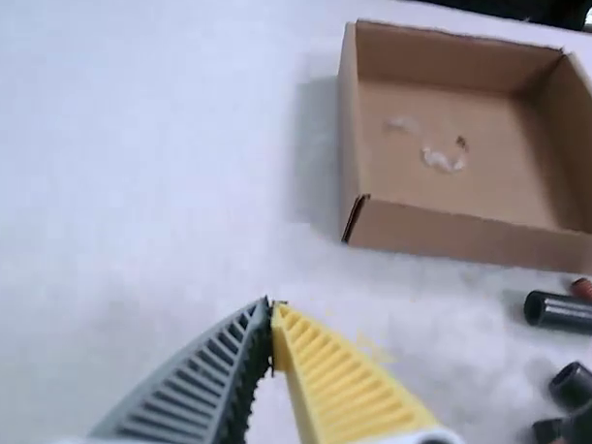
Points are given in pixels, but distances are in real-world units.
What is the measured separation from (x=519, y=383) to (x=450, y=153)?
0.504ft

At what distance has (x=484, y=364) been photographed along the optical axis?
0.693 ft

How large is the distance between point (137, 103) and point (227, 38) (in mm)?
107

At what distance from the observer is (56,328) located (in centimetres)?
20.4

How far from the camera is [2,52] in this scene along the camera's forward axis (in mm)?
333

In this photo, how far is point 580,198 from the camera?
0.881ft

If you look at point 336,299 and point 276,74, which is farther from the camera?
point 276,74

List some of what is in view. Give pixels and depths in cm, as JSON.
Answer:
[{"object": "box", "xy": [469, 237], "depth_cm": 22.3}]

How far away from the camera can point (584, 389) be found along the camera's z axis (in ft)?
0.623

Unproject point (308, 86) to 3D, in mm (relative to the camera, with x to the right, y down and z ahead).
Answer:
(10, -102, 333)

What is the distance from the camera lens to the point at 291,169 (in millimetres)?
277

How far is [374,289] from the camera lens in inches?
9.03

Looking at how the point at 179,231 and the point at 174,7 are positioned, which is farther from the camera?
the point at 174,7

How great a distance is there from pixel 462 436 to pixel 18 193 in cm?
26.2

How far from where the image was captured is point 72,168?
0.267 metres

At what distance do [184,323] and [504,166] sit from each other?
23.2 cm

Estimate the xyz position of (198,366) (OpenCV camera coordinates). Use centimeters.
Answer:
(-2.3, 3.3, 10.1)
